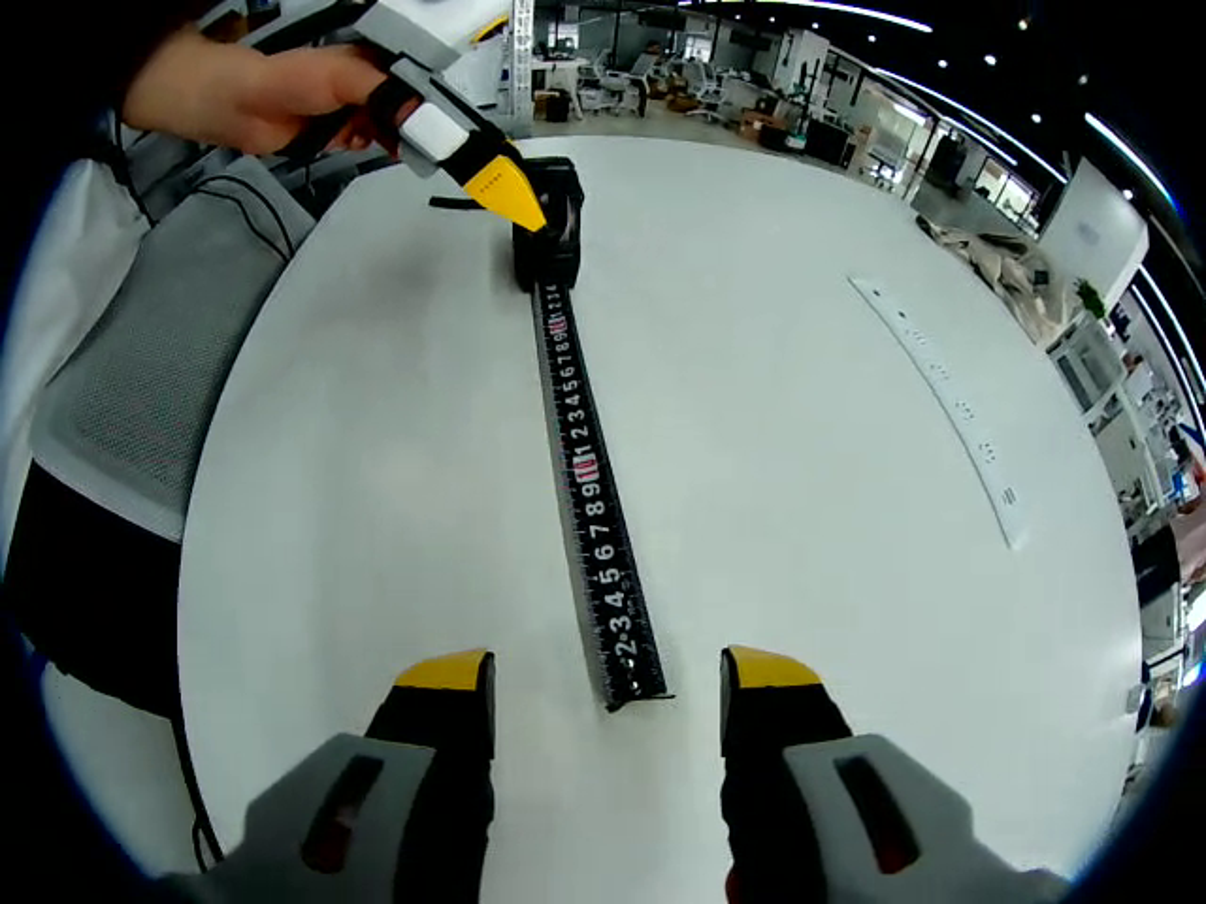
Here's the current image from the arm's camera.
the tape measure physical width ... 2.5 cm.
